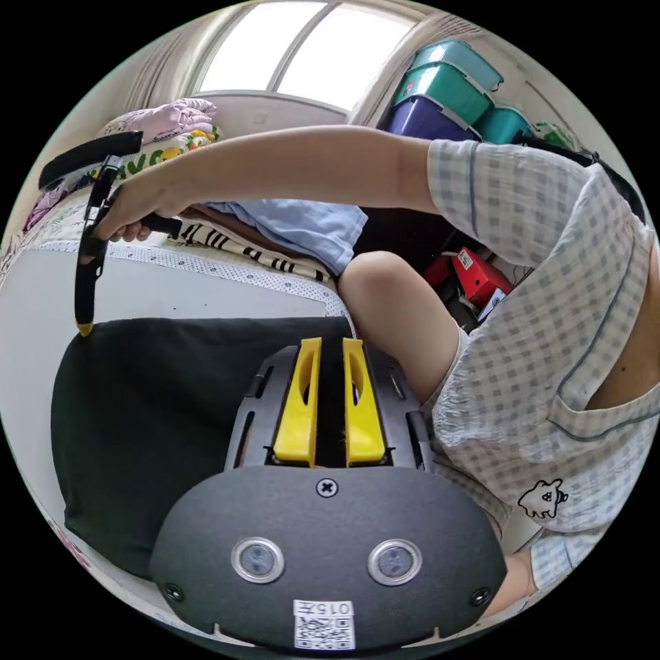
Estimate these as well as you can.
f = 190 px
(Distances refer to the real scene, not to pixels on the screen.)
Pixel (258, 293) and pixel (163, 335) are 0.15 metres apart.
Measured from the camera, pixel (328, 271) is 0.39 metres away.
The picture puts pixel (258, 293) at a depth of 0.28 metres.
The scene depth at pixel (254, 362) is 0.21 metres.
